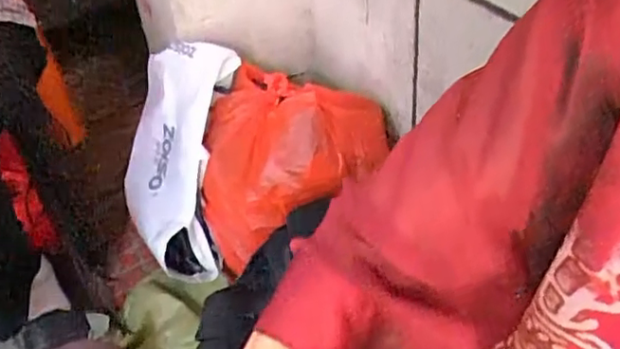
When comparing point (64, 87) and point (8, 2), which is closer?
point (8, 2)

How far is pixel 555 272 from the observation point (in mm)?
272

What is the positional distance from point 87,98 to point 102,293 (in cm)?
34.3

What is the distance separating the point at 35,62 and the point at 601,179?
90.4cm

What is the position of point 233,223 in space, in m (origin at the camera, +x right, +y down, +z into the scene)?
(-0.109, 0.070, 0.893)

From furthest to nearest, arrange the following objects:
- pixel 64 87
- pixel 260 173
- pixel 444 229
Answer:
1. pixel 64 87
2. pixel 260 173
3. pixel 444 229

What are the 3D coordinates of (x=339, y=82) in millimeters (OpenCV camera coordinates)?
(48, -148, 1014)

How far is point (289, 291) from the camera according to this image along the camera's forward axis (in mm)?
371

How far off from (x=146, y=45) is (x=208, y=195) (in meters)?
0.385

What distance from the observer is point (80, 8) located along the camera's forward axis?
111.0cm

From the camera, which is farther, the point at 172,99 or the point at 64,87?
the point at 64,87

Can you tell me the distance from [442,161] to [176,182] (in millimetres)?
688

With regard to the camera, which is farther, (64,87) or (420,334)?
(64,87)

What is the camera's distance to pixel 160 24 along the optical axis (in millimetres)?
1094

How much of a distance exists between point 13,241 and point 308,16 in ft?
1.925

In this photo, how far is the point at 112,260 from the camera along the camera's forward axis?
1025 mm

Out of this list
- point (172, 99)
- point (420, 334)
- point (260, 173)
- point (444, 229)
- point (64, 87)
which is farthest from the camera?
point (64, 87)

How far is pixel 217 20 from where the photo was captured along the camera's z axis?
1.043 m

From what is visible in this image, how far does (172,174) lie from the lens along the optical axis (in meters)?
0.961

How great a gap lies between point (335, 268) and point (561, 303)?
0.131 meters

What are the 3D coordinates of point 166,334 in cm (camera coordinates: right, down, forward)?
(-19.9, 22.1, 86.6)

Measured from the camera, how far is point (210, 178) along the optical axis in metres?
0.911

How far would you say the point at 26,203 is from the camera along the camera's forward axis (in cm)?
91.1
